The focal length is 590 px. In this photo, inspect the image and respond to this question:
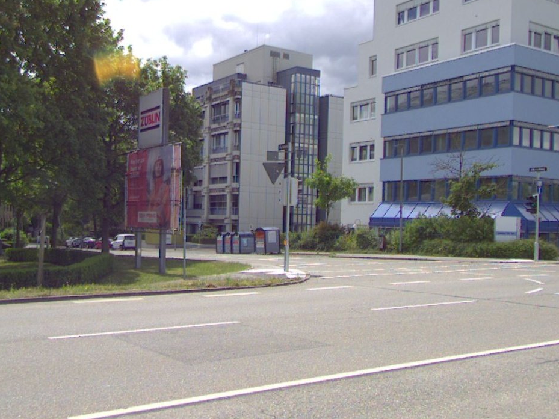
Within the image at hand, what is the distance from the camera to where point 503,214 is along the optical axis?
35962mm

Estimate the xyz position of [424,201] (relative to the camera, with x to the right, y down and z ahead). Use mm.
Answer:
(11023, -617, 49554)

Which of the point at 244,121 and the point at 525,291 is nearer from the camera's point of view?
the point at 525,291

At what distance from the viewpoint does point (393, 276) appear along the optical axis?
57.1 ft

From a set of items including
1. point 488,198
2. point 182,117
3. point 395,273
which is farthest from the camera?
point 488,198

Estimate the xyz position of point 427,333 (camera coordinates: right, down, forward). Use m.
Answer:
(1.89, 1.57, 8.29)

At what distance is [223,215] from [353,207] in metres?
17.3

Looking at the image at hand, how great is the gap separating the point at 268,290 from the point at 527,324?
5.33 metres

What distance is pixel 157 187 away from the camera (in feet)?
71.6

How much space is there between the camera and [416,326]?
903cm

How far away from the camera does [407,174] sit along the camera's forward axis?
51.4 m

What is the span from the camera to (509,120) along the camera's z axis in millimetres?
45075

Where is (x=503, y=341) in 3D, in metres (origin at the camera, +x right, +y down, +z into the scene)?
(2.71, 1.57, 7.98)

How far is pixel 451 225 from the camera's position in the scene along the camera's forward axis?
121 feet

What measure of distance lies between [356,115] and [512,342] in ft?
165

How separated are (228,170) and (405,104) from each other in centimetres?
2340

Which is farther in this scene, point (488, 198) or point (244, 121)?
point (244, 121)

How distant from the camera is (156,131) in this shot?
22.0 meters

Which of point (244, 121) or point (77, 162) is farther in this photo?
point (244, 121)

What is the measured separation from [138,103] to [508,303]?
53.1 feet

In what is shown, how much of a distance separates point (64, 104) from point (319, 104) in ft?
187

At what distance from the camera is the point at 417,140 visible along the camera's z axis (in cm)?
5074

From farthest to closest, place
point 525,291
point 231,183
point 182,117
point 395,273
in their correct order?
point 231,183, point 182,117, point 395,273, point 525,291
